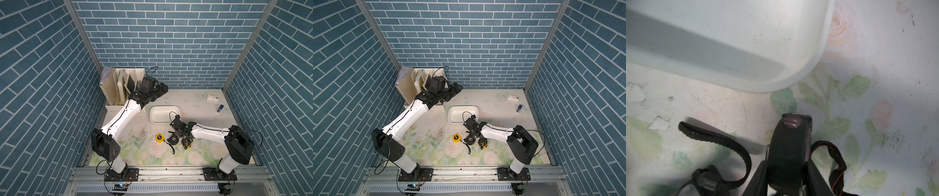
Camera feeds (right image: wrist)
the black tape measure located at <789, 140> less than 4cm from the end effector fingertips yes
